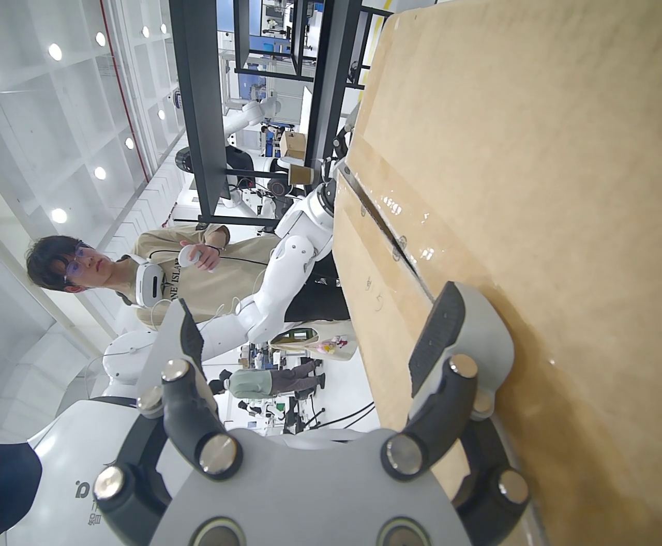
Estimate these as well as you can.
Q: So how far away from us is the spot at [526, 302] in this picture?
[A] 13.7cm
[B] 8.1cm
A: B
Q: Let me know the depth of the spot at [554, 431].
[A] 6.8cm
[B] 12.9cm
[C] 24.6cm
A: A
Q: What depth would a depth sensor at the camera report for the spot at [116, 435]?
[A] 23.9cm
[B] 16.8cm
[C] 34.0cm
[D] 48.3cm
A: C
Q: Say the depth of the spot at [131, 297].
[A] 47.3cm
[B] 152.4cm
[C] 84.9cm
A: C
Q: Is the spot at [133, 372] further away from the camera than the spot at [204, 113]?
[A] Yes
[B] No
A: B
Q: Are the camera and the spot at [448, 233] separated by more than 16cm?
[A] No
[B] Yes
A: A
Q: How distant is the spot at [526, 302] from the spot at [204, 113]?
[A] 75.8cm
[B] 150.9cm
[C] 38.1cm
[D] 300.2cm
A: A
